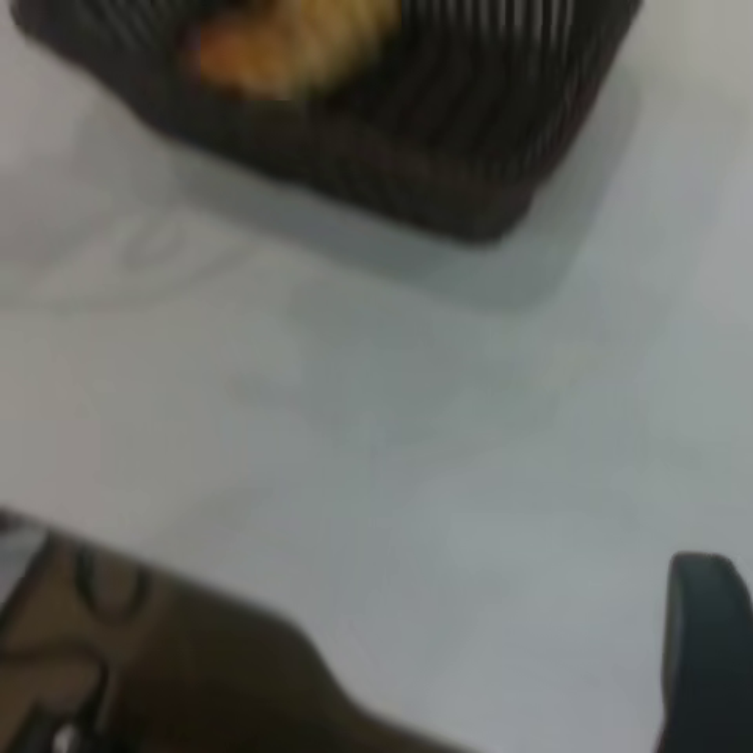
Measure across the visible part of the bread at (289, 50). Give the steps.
Real size ≈ 10.7 cm
Edge pixels: (187, 50), (377, 50)
Size in the image = 377 - 187 = 190 px
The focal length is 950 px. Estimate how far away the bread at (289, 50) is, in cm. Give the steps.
Depth = focal length × real size / size in the image = 950 × 10.7 / 190 = 53.5 cm
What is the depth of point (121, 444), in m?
0.476
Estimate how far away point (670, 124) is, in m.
0.573
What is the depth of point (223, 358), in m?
0.499
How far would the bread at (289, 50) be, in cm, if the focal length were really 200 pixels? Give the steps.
Depth = focal length × real size / size in the image = 200 × 10.7 / 190 = 11.3 cm
